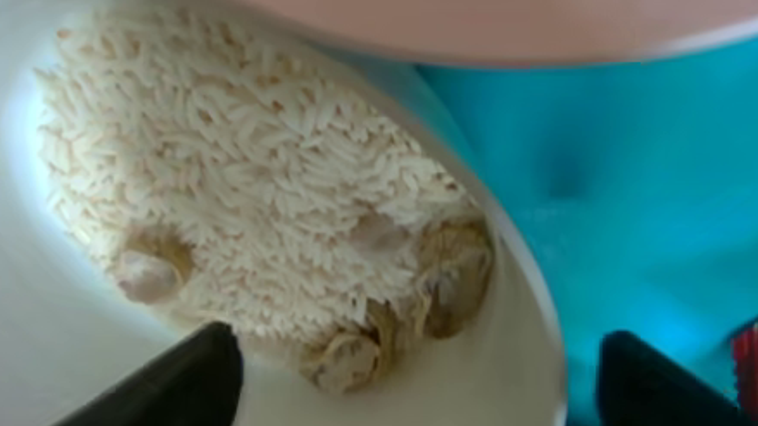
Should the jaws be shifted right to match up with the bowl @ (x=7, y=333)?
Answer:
no
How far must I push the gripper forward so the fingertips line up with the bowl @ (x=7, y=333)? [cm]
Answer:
Roughly 1.3 cm.
